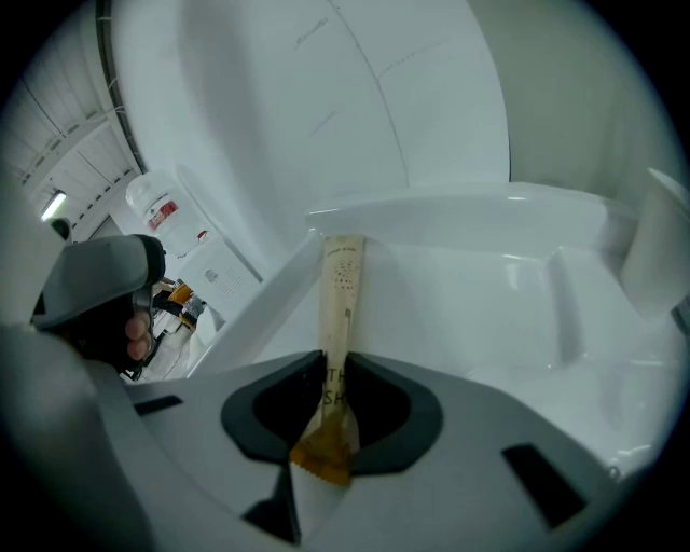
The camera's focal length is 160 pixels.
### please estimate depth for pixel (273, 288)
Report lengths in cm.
Around 17.4 centimetres.

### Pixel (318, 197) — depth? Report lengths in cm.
Around 22.8 centimetres.

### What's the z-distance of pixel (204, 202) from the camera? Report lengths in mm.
Around 556 millimetres.

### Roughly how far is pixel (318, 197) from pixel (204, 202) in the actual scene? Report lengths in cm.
Around 69.3 centimetres.

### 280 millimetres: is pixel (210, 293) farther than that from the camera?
Yes.

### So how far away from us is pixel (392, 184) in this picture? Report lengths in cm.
Around 15.6 centimetres.

